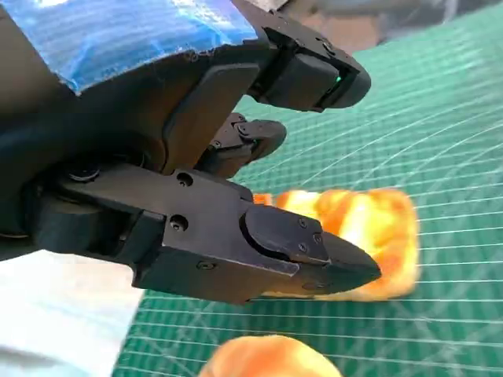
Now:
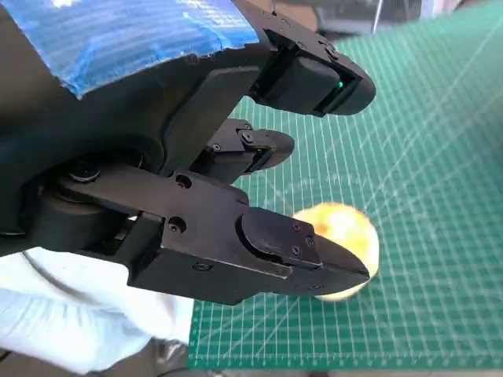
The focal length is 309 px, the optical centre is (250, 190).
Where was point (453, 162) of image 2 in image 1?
out of view
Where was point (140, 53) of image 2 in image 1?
moved
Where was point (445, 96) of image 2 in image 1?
out of view
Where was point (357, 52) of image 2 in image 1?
[396, 61]
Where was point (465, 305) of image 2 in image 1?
out of view
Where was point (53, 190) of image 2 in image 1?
on the gripper
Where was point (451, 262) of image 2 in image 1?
out of view
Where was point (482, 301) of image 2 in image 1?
out of view
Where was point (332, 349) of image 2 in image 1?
out of view
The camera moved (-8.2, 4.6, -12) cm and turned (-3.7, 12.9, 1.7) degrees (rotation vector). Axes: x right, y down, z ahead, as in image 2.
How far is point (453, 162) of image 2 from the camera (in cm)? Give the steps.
In image 1: out of view, so can't triangulate
Depth ≈ 28.5 cm
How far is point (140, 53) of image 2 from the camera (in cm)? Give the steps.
In image 1: it moved, so can't triangulate
Depth ≈ 5.5 cm
